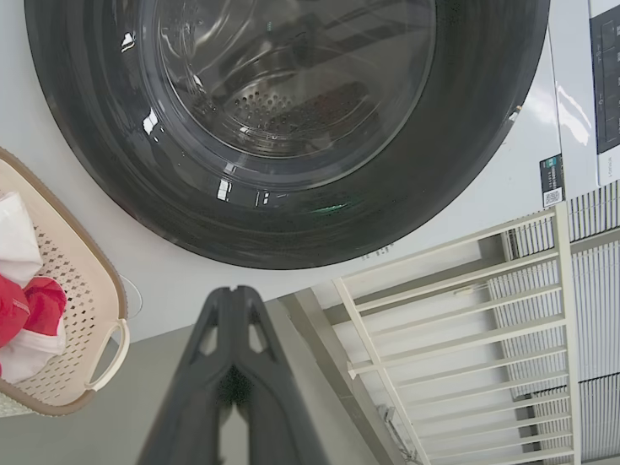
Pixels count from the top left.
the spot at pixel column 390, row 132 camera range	47.9 cm
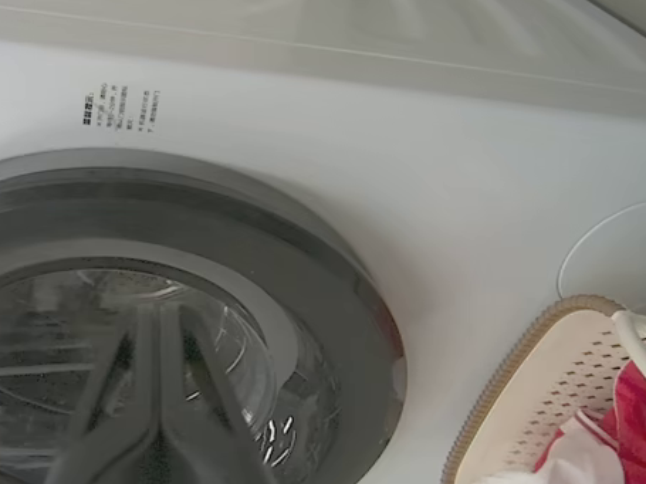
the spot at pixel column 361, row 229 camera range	51.6 cm
